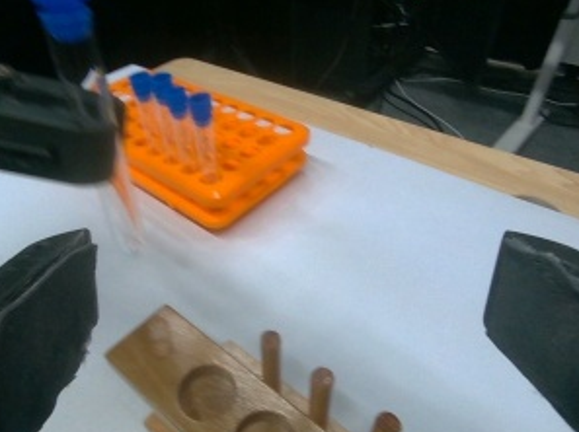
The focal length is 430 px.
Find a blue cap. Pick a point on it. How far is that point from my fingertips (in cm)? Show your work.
Where the fingertips would meet: pixel (280, 250), depth ≈ 11.2 cm
Blue cap: pixel (65, 14), depth ≈ 11.7 cm
Ahead = object depth - fingertip depth = 11.7 - 11.2 = 0.5 cm
Right of the fingertips ≈ -5.9 cm
Down from the fingertips ≈ -6.5 cm
Straight-line distance = √(ahead² + right² + down²) = √(0.5² + (-5.9)² + (-6.5)²) = 8.8 cm
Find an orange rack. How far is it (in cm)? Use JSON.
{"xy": [260, 143], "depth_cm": 36.8}
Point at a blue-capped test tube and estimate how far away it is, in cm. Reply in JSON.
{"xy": [199, 102], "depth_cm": 28.0}
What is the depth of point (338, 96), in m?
1.687
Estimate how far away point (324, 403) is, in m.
0.183
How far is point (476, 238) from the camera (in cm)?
32.6
